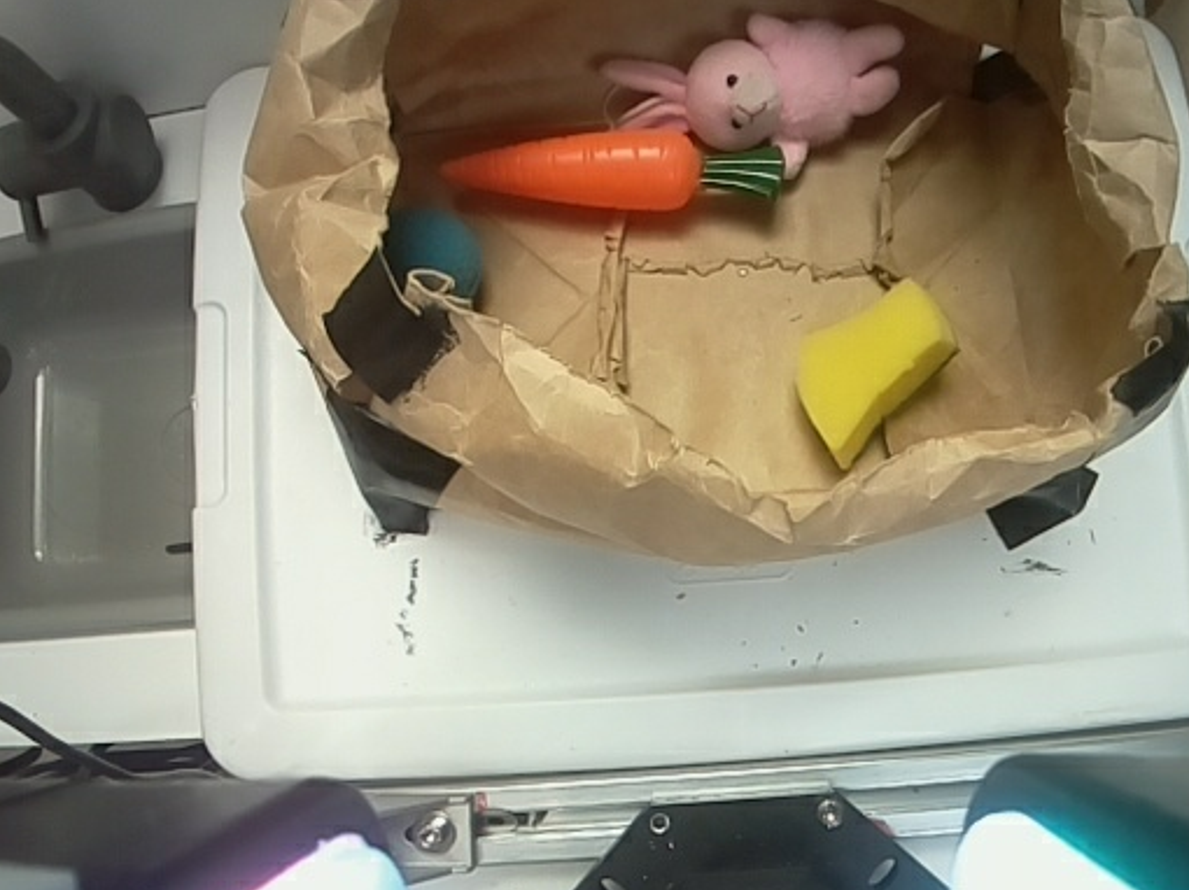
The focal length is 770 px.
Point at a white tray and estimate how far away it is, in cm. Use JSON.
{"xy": [462, 651], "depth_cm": 28.5}
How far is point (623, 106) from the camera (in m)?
0.30
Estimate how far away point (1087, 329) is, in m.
0.27
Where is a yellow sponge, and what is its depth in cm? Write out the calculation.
Location: (870, 359)
Edges: (811, 420), (926, 294)
Apparent span = sqrt((926 - 811)^2 + (420 - 294)^2) = 171 px
Physical span: about 5.6 cm
Distance from the camera = focal length * physical span / apparent span = 770 * 5.6 / 171 = 25.2 cm
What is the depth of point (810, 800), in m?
0.26
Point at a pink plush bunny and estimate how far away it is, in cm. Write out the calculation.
Location: (793, 85)
Edges: (613, 82), (884, 106)
Apparent span = sqrt((884 - 613)^2 + (106 - 82)^2) = 272 px
Physical span: about 10.3 cm
Distance from the camera = focal length * physical span / apparent span = 770 * 10.3 / 272 = 29.2 cm
